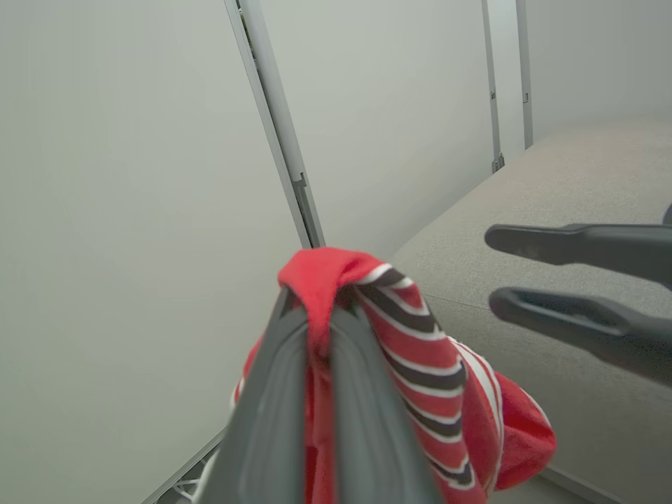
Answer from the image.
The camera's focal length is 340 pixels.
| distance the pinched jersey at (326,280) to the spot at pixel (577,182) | 746 mm |
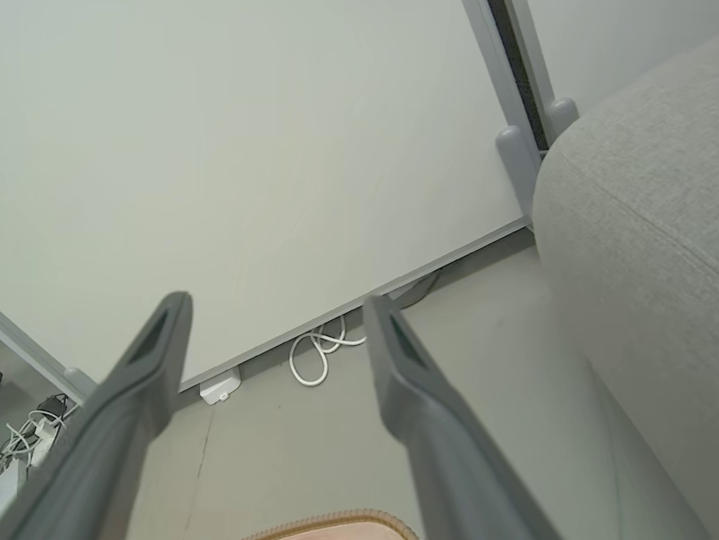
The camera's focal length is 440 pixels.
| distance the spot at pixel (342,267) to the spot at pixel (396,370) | 730 mm |
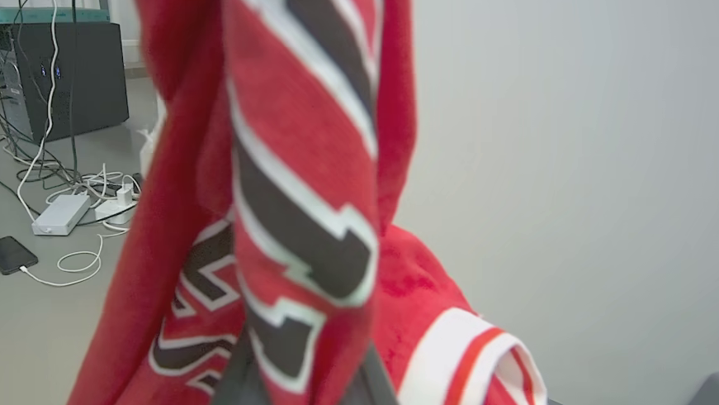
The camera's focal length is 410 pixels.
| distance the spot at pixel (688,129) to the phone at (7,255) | 1317 mm |
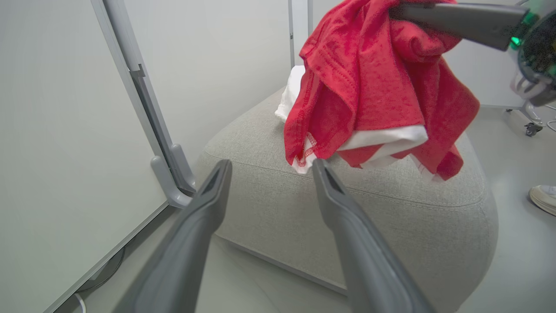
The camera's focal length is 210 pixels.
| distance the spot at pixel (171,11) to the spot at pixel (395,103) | 723 mm |
